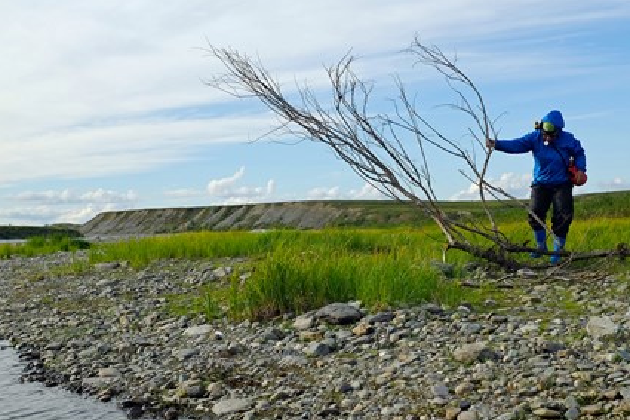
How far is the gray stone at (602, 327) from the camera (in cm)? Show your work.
Edges: (585, 327), (619, 327)
Physical span ≈ 33.0 cm
Span in pixels = 619 - 585 = 34 px
Focal length ≈ 750 px
Depth = focal length × physical span / span in pixels = 750 × 33.0 / 34 = 727.9 cm
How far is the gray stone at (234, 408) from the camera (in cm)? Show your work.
Edges: (211, 409), (251, 401)
Physical span ≈ 35.7 cm
Span in pixels = √((251 - 211)² + (409 - 401)²) = 41 px
Depth = focal length × physical span / span in pixels = 750 × 35.7 / 41 = 653.0 cm
